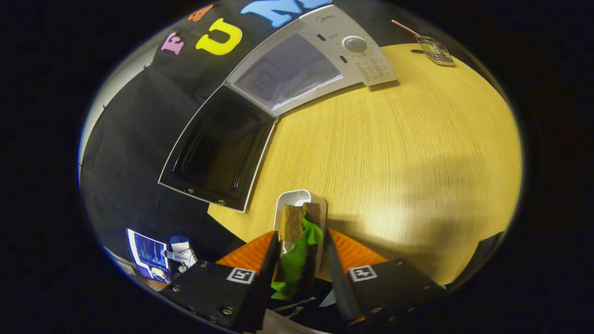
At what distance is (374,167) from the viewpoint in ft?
0.717

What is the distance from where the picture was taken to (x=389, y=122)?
22.3 centimetres

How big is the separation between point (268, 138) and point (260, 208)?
237 mm

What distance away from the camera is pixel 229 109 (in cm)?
34.7

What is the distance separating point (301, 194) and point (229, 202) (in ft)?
0.685

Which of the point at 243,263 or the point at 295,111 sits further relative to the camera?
the point at 295,111

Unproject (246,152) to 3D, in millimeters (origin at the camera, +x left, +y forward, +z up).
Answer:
(148, 394, 65)

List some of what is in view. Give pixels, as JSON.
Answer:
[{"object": "sandwich", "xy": [297, 246]}]

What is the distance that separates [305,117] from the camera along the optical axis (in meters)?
0.386

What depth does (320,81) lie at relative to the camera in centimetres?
32.5

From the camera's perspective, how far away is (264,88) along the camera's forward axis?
39.1 centimetres

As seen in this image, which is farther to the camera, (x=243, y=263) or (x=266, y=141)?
(x=266, y=141)

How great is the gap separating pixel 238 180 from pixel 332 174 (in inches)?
9.48

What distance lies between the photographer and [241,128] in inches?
15.00

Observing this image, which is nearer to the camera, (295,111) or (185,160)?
(185,160)

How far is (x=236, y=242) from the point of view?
3.711 feet

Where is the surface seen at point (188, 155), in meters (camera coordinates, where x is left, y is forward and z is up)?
(0.244, 0.262, 0.044)

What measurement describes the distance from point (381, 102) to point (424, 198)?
0.220 meters
